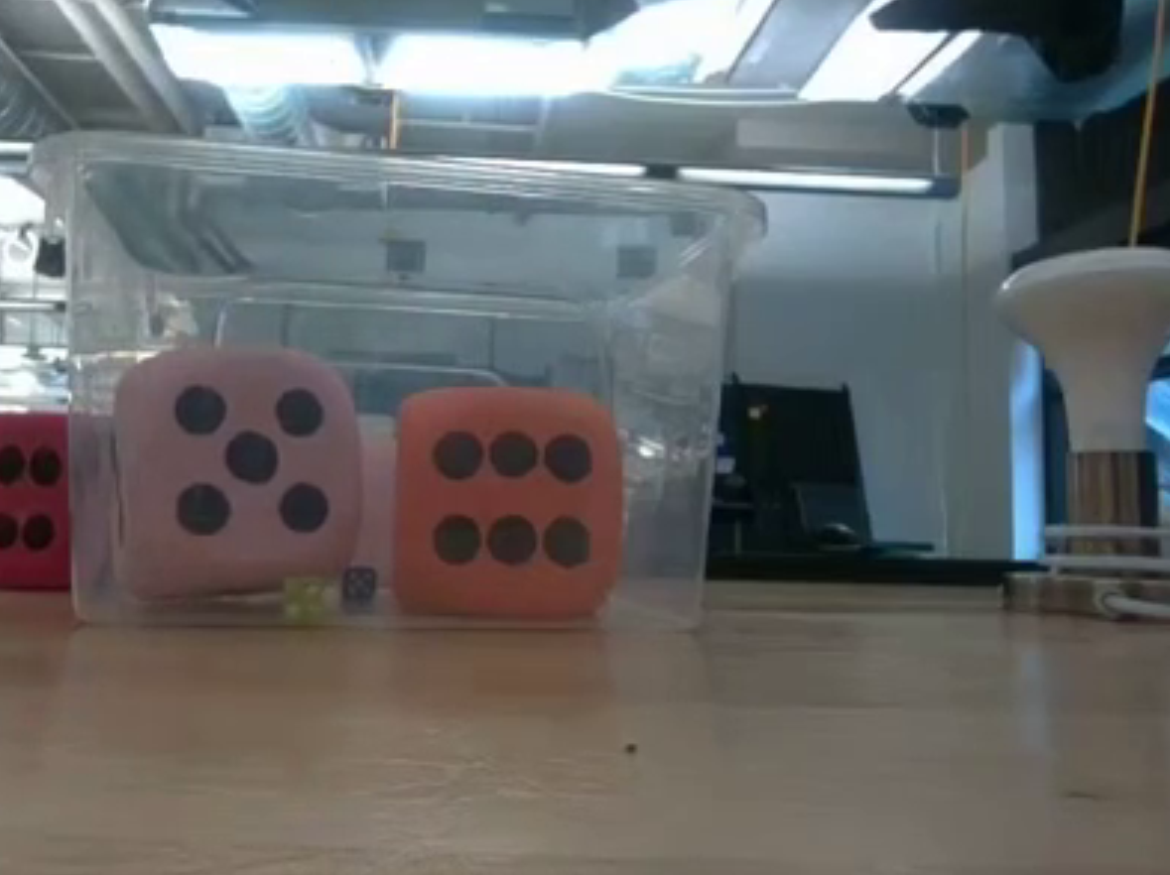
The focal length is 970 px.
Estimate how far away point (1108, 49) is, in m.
0.441
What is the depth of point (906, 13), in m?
0.443
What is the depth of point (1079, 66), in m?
0.447
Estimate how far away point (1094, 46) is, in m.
0.438
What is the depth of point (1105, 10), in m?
0.426
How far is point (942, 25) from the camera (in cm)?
44.0
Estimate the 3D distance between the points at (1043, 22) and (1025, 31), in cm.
0.8
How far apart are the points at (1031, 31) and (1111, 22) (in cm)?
3.3
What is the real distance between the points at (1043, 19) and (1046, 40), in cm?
1.2
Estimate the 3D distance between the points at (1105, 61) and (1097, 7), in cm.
2.9
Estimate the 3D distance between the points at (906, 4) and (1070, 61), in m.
0.079
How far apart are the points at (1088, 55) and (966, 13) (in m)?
0.063
